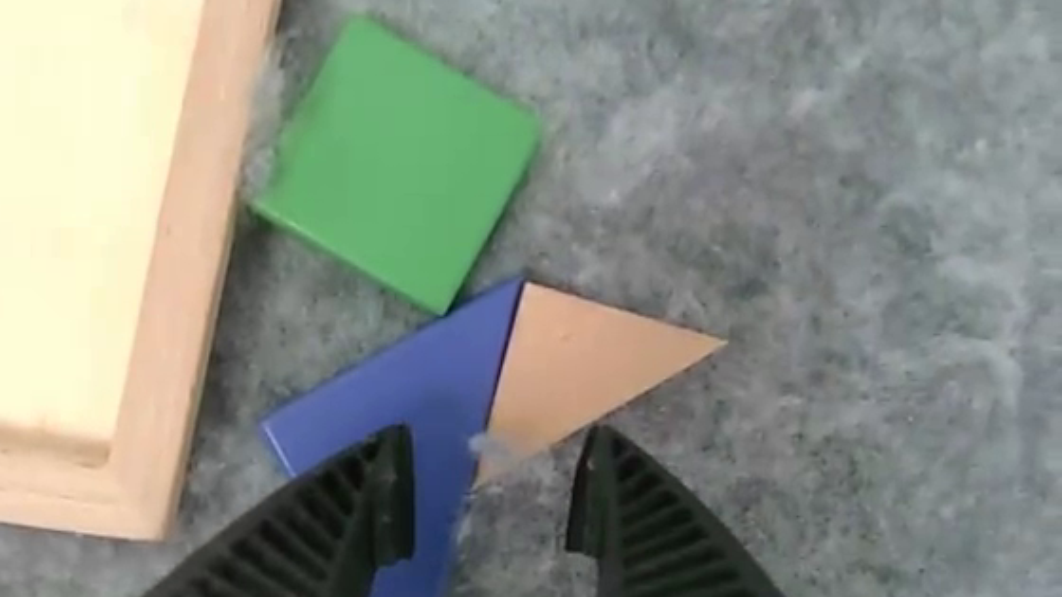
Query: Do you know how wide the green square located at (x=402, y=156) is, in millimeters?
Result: 36 mm or so.
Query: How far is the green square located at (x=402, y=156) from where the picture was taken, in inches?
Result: Roughly 5.4 in.
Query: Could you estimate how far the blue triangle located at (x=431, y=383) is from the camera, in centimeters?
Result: Its depth is about 13.6 cm.
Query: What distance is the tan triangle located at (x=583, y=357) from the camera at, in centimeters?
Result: That's 13.9 cm.
